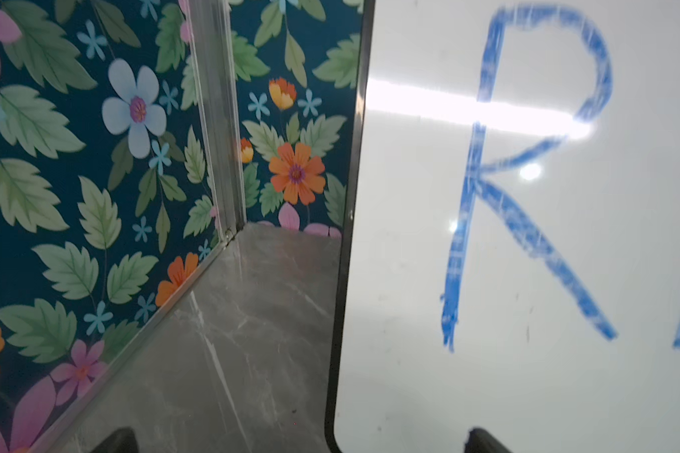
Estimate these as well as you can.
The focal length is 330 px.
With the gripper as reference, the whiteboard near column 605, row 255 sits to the right.
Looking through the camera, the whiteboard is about 15.8 cm away.
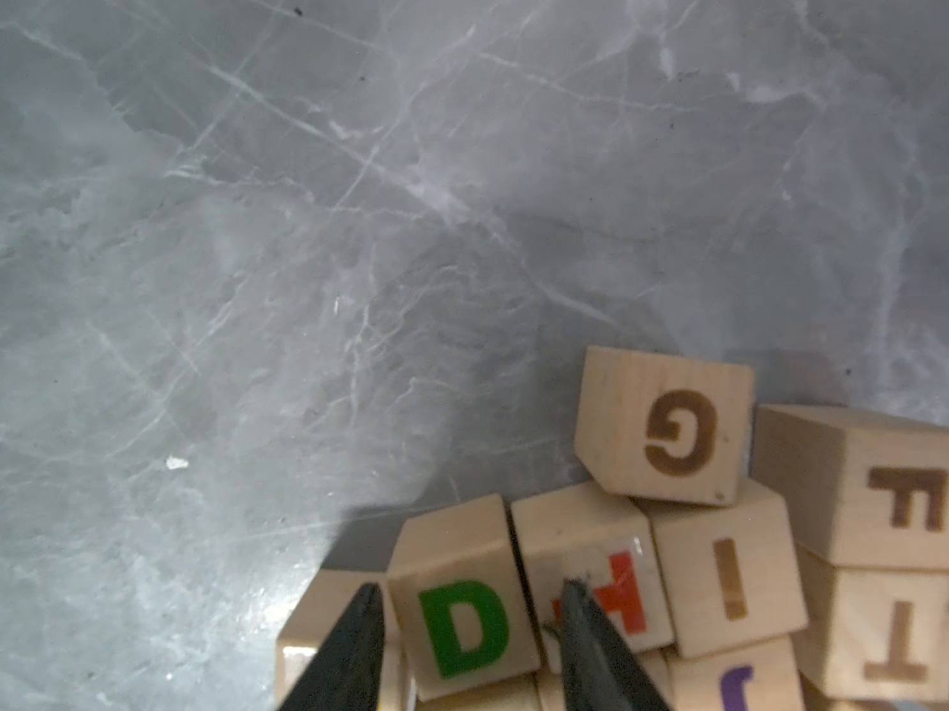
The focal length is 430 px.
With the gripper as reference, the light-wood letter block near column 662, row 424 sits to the right.
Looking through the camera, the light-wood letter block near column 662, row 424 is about 9.4 cm away.
